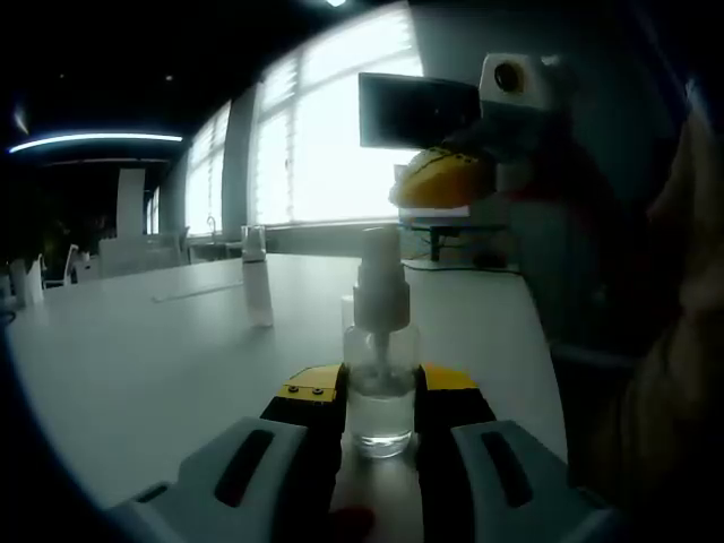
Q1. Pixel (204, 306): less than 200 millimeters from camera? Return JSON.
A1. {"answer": false}

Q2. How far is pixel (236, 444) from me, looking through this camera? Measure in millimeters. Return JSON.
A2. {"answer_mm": 45}

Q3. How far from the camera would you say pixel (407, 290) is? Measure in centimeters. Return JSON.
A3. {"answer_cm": 9}

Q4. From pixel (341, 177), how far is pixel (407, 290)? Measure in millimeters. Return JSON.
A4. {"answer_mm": 1560}

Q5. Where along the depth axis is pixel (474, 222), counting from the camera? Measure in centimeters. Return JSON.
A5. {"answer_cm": 104}

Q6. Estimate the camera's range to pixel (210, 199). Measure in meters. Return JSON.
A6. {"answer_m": 2.71}

